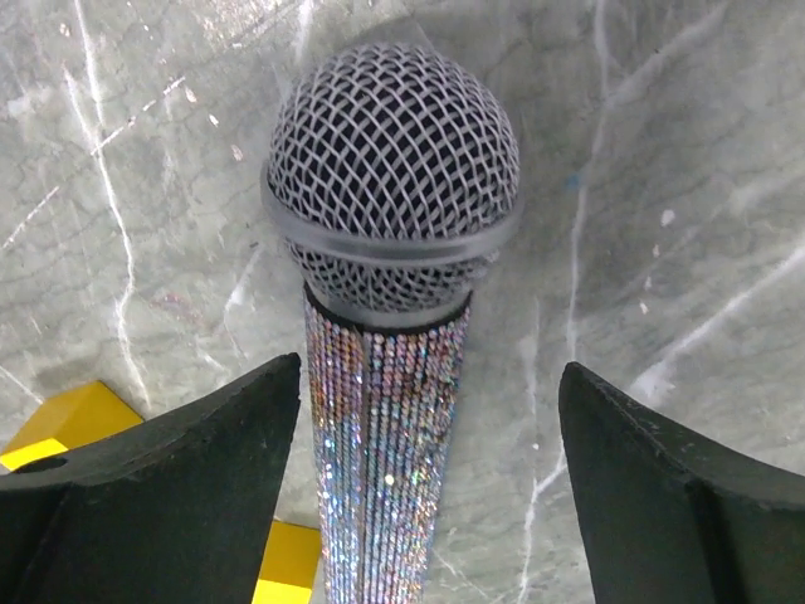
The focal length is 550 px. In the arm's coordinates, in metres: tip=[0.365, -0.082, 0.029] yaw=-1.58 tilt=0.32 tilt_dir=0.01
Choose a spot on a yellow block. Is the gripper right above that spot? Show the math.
Yellow block: at (84, 414)
Where the gripper would land: (429, 369)
Gap right in the picture ~ -0.111 m
Gap up in the picture ~ -0.028 m
Picture right, in the arm's axes = (cos(yaw), sin(yaw)) = (cos(-1.58), sin(-1.58)) = (-0.009, -1.000)
Picture up, in the arm's axes = (-sin(yaw), cos(yaw)) = (1.000, -0.009)
Move = gap right * picture right + gap up * picture up = -0.111 * (-0.009, -1.000) + (-0.028) * (1.000, -0.009) = (-0.027, 0.111) m
Goal = tip + move = (0.365, -0.082) + (-0.027, 0.111) = (0.338, 0.029) m
Distance to move = sqrt((-0.027)**2 + 0.111**2) = 0.114 m
Lined up (within 0.02 m)? 0.114 >= 0.02, so no
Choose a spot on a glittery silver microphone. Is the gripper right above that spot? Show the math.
Glittery silver microphone: at (391, 176)
Where the gripper would land: (429, 369)
Gap right in the picture ~ -0.004 m
Gap up in the picture ~ 0.065 m
Picture right, in the arm's axes = (cos(yaw), sin(yaw)) = (cos(-1.58), sin(-1.58)) = (-0.009, -1.000)
Picture up, in the arm's axes = (-sin(yaw), cos(yaw)) = (1.000, -0.009)
Move = gap right * picture right + gap up * picture up = -0.004 * (-0.009, -1.000) + 0.065 * (1.000, -0.009) = (0.065, 0.003) m
Goal = tip + move = (0.365, -0.082) + (0.065, 0.003) = (0.430, -0.079) m
Distance to move = sqrt(0.065**2 + 0.003**2) = 0.065 m
Lined up (within 0.02 m)? 0.065 >= 0.02, so no
